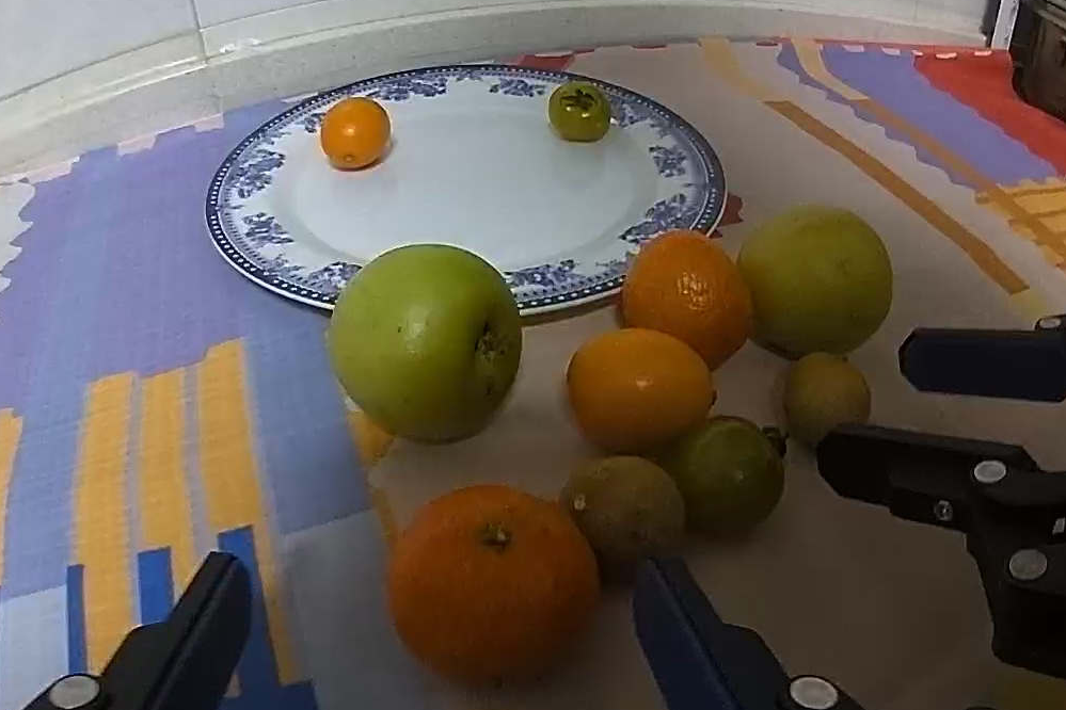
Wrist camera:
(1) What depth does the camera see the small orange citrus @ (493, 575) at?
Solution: About 11.4 cm
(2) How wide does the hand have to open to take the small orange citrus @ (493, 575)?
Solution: About 4.0 cm
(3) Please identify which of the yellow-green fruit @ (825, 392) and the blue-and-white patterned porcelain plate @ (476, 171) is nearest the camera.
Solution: The yellow-green fruit
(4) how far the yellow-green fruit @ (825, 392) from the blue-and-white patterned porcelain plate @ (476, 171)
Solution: About 17.9 cm
